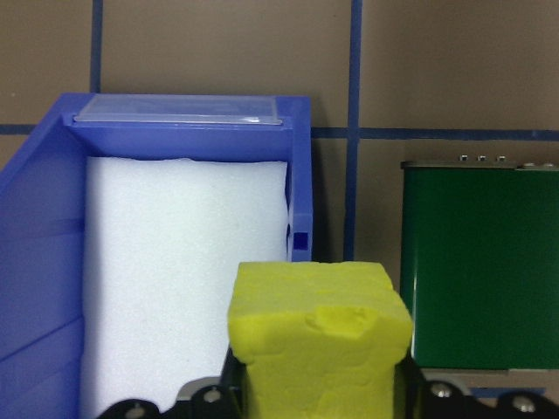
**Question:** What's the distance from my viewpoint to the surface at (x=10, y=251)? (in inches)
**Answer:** Approximately 10.1 inches.

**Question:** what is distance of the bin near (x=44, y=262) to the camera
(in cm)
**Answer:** Somewhere near 29.2 centimeters.

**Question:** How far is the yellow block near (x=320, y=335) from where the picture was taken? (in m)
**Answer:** Its depth is about 0.129 meters.

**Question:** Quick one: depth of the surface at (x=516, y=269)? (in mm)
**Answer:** 299 millimeters or so.

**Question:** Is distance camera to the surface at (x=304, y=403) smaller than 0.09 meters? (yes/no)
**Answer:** no

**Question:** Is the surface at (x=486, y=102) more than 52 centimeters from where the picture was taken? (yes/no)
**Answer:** no

